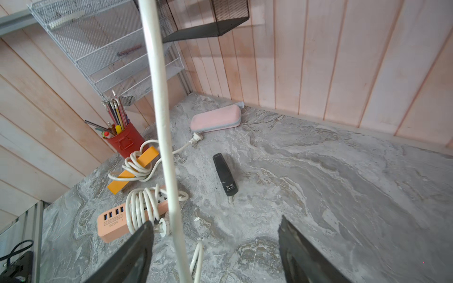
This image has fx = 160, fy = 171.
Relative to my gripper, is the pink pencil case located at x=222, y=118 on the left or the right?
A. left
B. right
B. right
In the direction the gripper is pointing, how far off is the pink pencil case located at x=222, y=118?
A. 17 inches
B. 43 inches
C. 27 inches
A. 17 inches
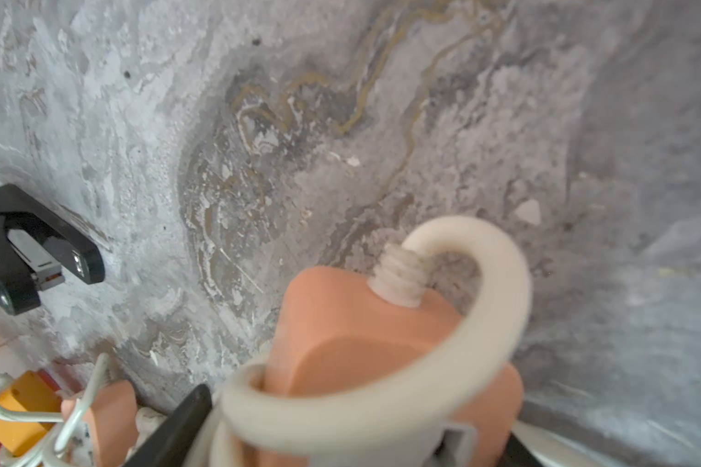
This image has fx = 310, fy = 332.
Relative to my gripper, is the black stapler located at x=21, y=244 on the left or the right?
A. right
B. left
B. left
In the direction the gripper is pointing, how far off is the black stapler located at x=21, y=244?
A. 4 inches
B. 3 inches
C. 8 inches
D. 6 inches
A. 4 inches
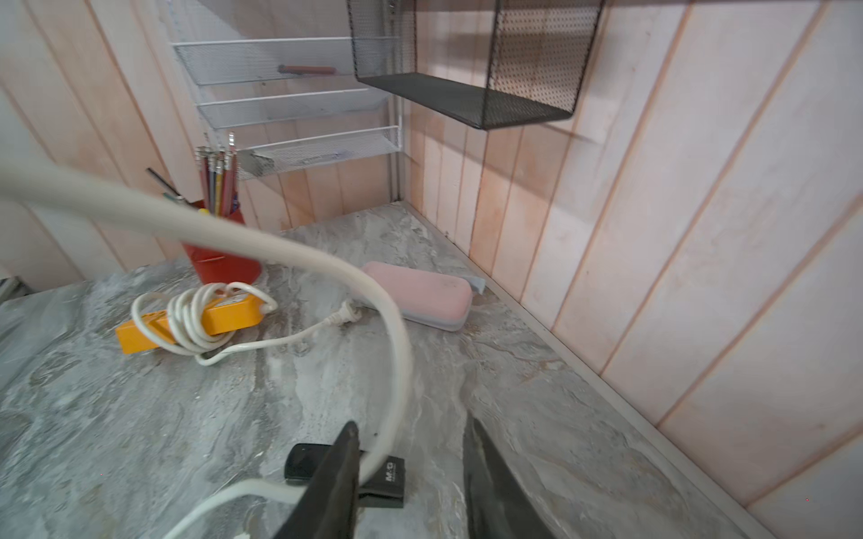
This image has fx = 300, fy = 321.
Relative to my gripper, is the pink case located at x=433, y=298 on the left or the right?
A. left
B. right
B. right
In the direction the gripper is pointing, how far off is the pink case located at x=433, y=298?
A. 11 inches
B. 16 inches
A. 11 inches
